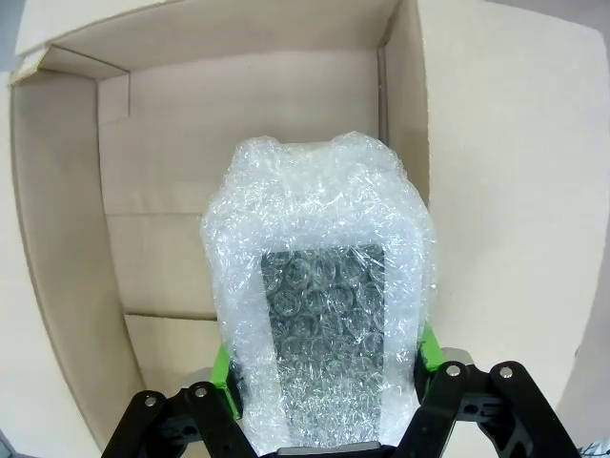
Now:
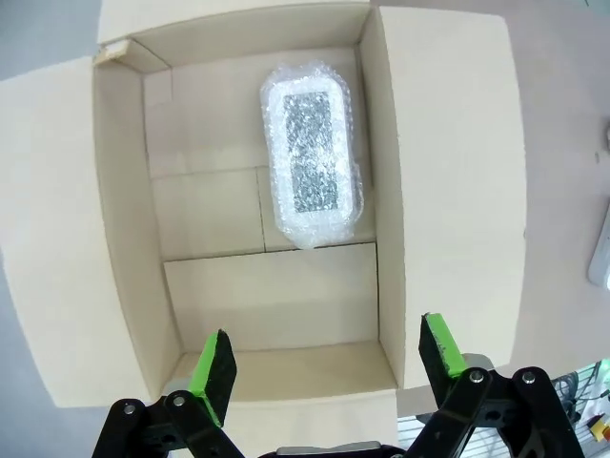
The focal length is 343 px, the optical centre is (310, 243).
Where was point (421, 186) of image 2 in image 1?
[456, 300]
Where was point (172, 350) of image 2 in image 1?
hidden
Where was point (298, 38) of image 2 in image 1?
[294, 34]
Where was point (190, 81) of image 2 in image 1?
[151, 91]
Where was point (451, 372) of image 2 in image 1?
on the gripper
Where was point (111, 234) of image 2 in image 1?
[44, 301]
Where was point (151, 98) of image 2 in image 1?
[105, 112]
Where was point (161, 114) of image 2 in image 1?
[116, 133]
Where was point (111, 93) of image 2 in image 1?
[44, 116]
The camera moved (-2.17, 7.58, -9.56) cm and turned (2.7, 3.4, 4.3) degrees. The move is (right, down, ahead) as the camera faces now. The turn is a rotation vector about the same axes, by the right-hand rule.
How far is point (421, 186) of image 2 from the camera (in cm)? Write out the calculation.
Match in image 1: (456, 300)
Lens distortion: too large to triangulate
Depth by eye ~ 25.9 cm
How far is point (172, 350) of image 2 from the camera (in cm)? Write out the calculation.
Match in image 1: hidden, so can't triangulate
Depth by eye ~ 37.7 cm
